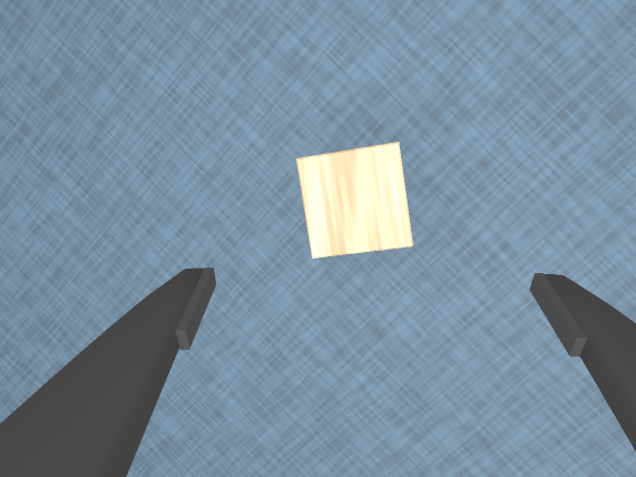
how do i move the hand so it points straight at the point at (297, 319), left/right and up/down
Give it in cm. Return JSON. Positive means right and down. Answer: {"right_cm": -3, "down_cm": 7}
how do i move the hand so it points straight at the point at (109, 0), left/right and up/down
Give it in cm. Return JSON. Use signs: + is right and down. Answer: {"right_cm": -12, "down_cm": -6}
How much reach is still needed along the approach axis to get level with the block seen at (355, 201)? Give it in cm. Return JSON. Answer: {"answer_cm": 4}
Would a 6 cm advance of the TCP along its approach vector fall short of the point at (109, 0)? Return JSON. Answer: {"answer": true}
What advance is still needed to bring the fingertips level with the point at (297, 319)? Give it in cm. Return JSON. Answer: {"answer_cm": 6}
